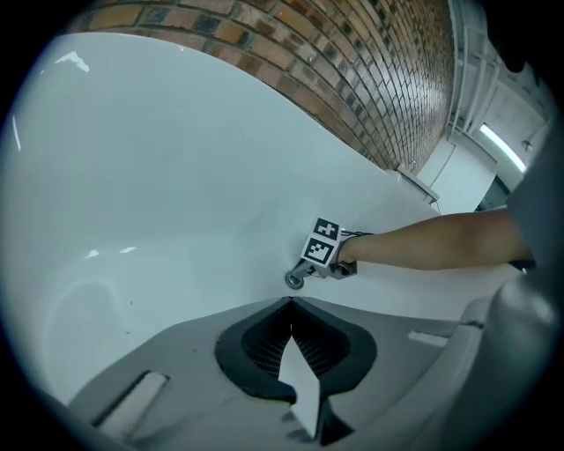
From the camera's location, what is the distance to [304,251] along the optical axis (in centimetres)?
28.6

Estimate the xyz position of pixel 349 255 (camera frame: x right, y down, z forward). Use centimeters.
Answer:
(15.0, 6.6, 28.6)

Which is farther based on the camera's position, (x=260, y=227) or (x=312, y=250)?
(x=260, y=227)

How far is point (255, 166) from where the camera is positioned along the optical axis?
0.322 metres

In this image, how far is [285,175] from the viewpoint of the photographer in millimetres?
384

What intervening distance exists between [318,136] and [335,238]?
0.305 m

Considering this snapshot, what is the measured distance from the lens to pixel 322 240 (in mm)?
261

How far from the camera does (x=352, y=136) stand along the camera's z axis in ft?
1.622

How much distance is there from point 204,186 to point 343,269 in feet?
1.282

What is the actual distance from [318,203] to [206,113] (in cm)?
41.1

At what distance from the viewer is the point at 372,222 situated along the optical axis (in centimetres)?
45.6

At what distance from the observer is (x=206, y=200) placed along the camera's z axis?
0.986 feet

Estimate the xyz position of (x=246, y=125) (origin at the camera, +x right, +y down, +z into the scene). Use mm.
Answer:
(-82, -222, 246)

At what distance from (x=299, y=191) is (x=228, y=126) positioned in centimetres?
27.8

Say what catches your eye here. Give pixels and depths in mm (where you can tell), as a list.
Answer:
- brick wall (352, 53)
- stopper (291, 282): 396 mm

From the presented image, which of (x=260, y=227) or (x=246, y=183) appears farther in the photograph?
(x=260, y=227)

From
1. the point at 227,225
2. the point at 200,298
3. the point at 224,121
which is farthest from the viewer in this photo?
the point at 227,225

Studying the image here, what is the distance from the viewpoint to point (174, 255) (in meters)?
0.277
